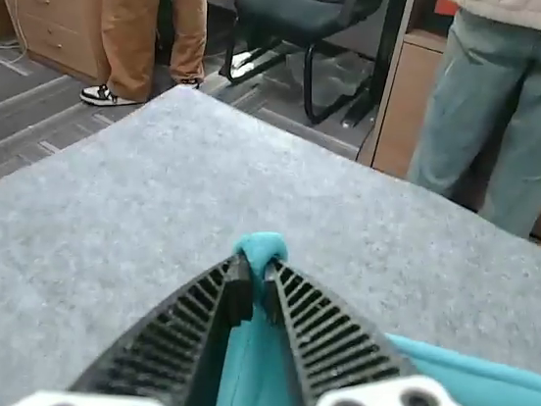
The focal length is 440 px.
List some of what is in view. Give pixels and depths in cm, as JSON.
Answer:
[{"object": "teal shirt", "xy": [260, 246], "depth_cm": 14.4}]

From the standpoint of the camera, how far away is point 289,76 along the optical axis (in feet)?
6.849

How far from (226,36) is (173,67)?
45.5 cm

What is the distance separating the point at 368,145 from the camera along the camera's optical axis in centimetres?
132.1

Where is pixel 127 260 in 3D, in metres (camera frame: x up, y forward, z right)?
(-0.047, 0.374, -0.118)

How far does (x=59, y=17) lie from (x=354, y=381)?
2048 mm

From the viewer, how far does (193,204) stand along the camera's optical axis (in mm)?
425

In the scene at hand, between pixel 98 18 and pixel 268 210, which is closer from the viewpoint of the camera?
pixel 268 210

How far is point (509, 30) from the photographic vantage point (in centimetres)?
75.7

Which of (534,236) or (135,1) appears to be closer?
(534,236)

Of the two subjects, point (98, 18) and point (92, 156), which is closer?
point (92, 156)

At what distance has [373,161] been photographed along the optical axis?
51.03 inches

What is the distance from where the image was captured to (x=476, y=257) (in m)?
0.401

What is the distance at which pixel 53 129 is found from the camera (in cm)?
166.2

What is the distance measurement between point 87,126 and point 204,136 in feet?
4.438

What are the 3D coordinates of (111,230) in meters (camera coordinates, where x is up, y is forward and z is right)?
(-0.024, 0.396, -0.140)

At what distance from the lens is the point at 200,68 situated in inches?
73.74

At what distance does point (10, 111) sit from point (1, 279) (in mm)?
1635
